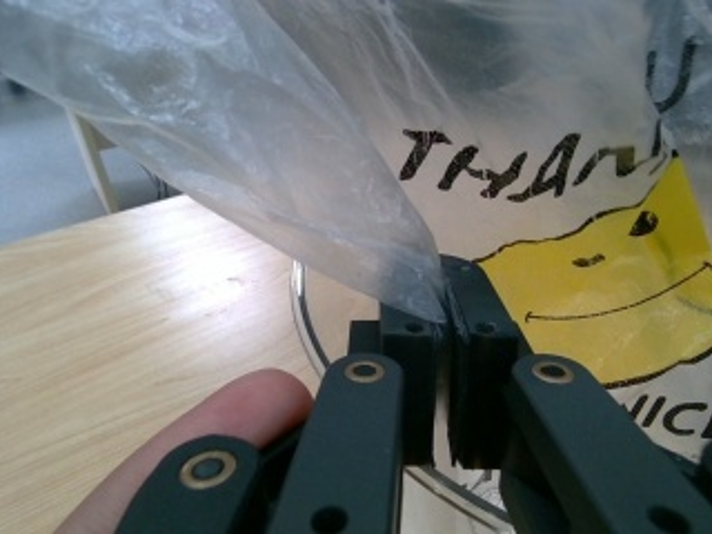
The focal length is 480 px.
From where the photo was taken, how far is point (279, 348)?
0.324 metres

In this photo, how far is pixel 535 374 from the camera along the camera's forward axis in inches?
2.85

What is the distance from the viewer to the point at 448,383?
9.0cm

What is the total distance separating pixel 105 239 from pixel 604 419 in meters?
0.462

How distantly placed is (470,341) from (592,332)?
0.260ft

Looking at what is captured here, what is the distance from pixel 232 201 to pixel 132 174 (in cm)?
192.8

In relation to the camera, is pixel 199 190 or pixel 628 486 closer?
pixel 628 486

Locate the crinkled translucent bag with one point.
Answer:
(535,223)

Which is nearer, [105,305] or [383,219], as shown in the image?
[383,219]

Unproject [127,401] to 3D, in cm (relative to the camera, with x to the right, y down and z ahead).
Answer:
(-13.4, 8.0, 29.3)

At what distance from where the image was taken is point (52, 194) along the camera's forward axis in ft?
6.279

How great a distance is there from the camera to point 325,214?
0.093 meters

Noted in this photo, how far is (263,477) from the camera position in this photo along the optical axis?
0.060m

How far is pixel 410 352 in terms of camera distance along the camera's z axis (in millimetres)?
82

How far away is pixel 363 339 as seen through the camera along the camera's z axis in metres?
0.090

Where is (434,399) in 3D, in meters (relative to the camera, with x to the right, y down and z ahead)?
(0.014, 0.023, 0.083)

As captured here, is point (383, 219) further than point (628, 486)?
Yes
